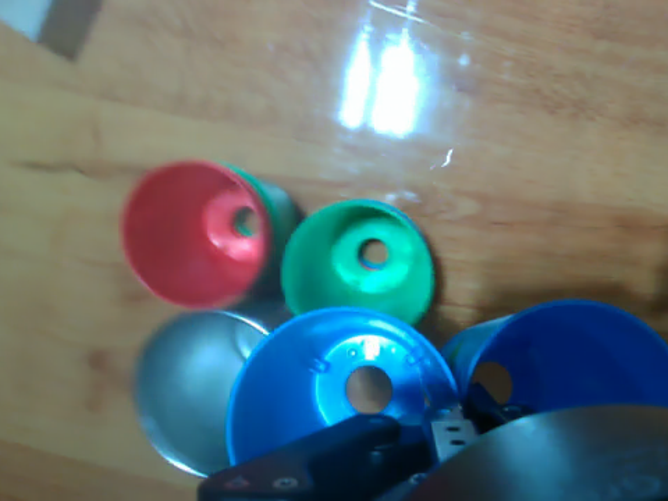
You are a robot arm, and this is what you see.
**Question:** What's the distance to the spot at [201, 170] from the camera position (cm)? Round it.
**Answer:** 35 centimetres

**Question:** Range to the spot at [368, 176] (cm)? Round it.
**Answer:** 44 centimetres

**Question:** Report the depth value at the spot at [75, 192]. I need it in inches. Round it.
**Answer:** 18 inches

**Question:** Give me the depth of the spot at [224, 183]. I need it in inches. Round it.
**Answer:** 16 inches

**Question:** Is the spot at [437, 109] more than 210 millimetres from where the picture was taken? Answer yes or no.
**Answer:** Yes

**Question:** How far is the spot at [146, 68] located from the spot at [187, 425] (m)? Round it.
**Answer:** 0.25 metres

